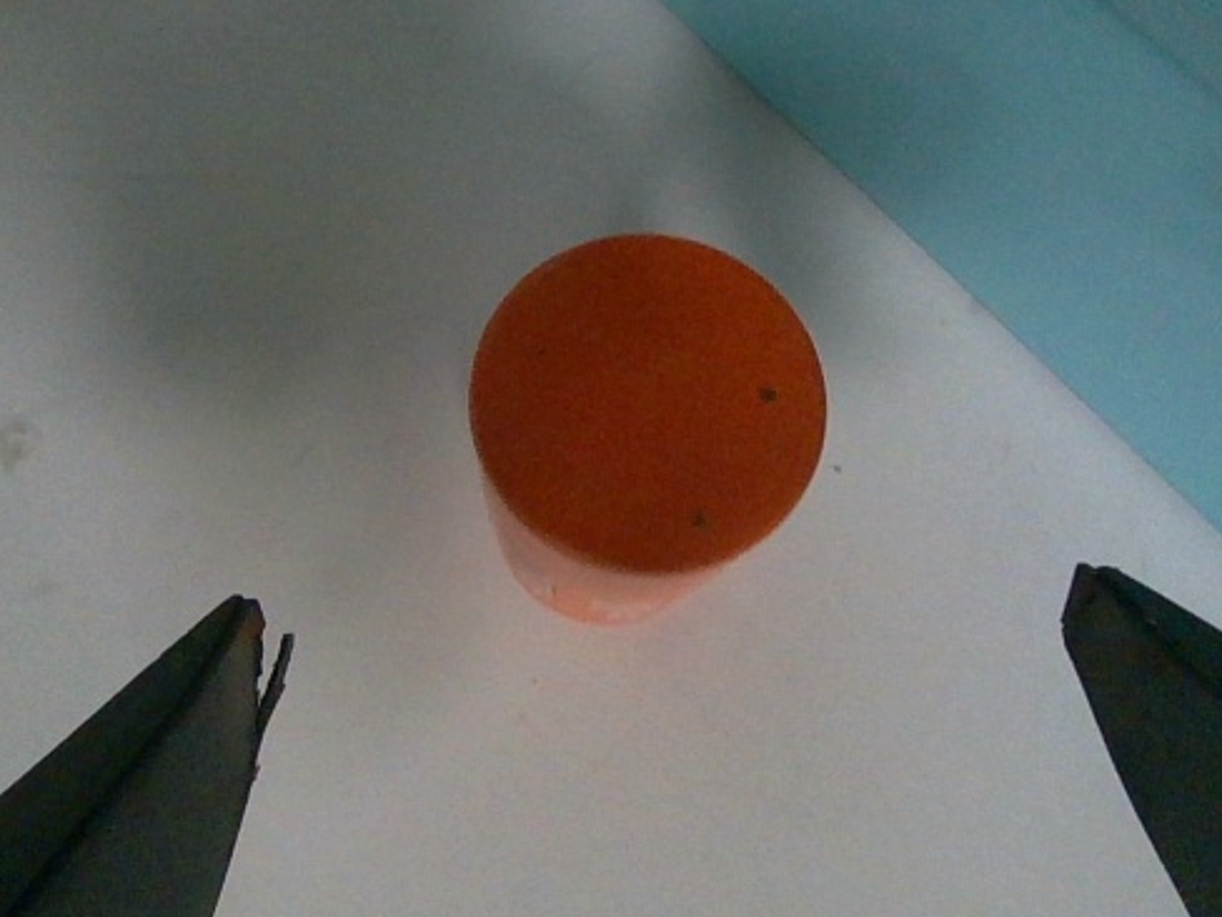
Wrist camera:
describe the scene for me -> An orange cylinder stands on a whitish surface, seen from above, with a couple of dark specks on its top. Two dark gripper fingers come in from the lower left and lower right. A light blue area fills the upper right corner beyond a diagonal edge.
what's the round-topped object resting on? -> It's standing on a whitish flat surface.
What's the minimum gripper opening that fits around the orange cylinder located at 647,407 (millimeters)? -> approx. 46 mm
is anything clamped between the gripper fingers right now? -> No, the fingers are apart and not gripping anything.
